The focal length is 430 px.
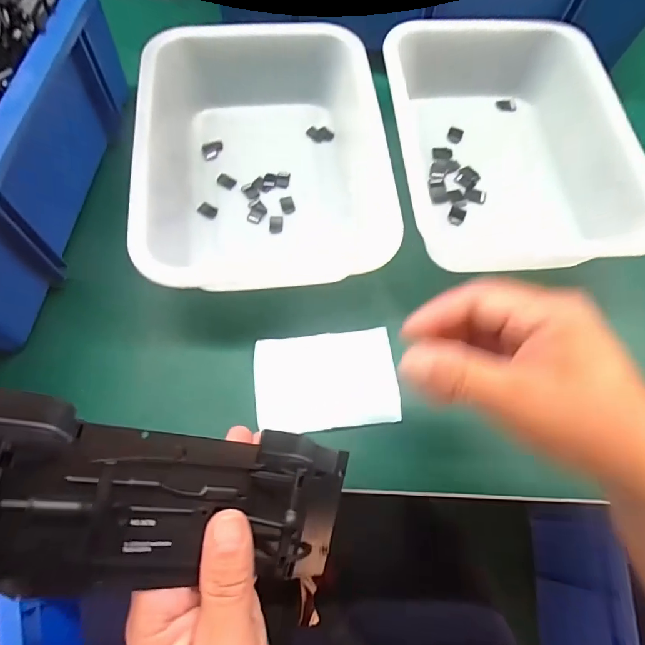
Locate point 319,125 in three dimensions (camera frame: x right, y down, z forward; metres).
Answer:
(-0.003, -0.188, 0.412)

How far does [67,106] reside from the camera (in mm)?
311

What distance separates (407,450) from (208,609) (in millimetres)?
162

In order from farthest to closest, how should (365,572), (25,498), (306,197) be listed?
(365,572), (306,197), (25,498)

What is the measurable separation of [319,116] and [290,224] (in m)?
0.124

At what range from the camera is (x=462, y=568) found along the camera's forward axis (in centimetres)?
43.4

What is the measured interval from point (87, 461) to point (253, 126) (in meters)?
0.332

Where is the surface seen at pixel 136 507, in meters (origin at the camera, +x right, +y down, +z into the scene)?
(-0.081, 0.080, 0.187)

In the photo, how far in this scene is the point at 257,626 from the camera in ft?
0.643

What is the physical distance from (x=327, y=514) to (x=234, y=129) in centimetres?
33.7

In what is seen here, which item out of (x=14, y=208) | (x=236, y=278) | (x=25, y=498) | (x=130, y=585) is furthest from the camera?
(x=236, y=278)

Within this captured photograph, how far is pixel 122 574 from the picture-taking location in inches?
7.25

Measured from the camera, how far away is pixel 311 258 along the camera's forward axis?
0.355 meters

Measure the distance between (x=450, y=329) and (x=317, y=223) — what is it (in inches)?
7.40

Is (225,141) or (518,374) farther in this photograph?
(225,141)

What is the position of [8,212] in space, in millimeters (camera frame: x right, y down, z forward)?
(-189, -66, 260)

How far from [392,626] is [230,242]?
1.272 ft

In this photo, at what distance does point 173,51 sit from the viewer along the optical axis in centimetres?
36.2

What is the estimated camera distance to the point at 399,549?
44.4 cm

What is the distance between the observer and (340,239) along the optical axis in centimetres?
36.3

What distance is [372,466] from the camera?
0.301m

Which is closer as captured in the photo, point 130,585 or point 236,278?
point 130,585

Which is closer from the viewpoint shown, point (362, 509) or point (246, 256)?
point (246, 256)
